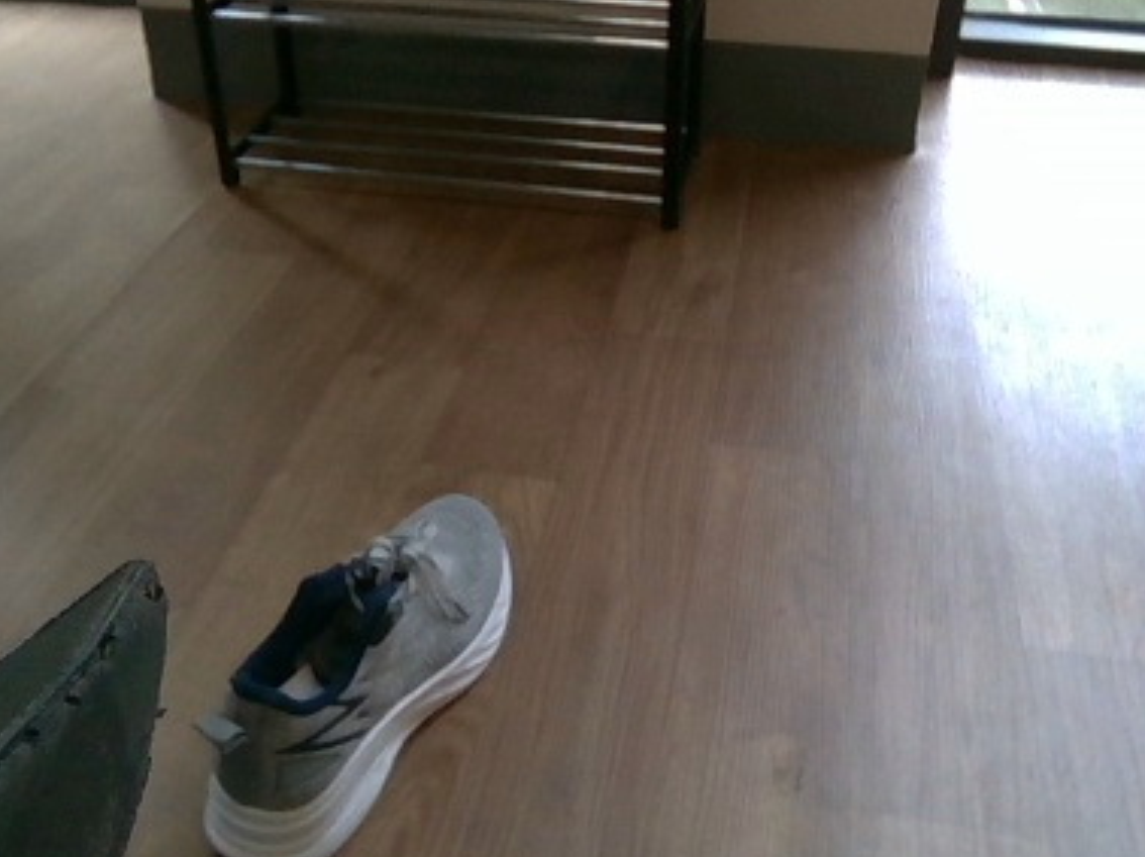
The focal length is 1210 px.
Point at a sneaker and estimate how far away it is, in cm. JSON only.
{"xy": [389, 634], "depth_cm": 66.7}
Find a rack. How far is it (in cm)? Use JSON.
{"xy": [561, 152], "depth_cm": 140.0}
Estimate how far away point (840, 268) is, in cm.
117.1
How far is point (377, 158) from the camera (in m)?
1.391
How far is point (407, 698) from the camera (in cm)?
66.6
